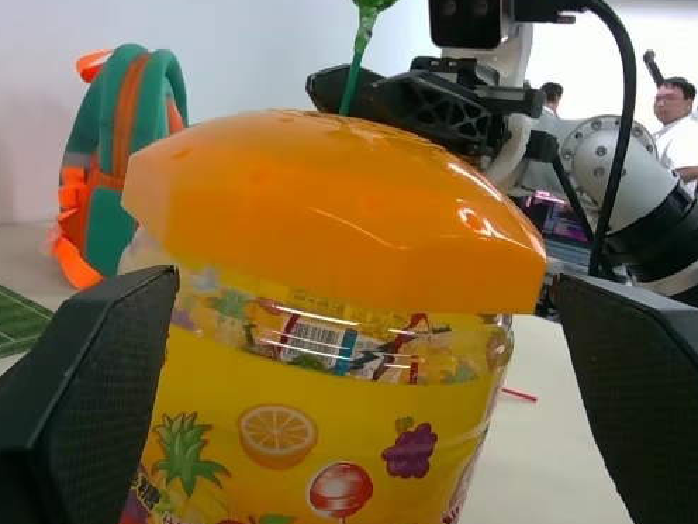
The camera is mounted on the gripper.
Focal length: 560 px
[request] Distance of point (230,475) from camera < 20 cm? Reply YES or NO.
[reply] YES
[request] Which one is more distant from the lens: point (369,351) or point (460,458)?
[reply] point (460,458)
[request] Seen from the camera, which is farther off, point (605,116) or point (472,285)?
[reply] point (605,116)
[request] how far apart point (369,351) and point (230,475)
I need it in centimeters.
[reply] 4.6 cm
